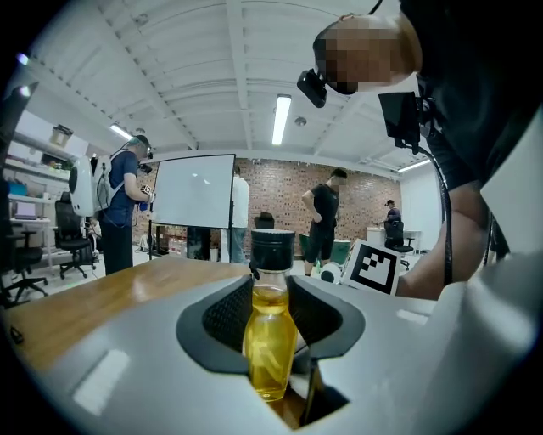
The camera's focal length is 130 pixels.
Where along the depth axis is the brick wall located at (283, 191), counting from the camera?
~10.3 ft

between the whiteboard located at (197, 191) and point (232, 135) which is further from camera
point (232, 135)

Distance of point (342, 109) from the lens?
~5.6 ft

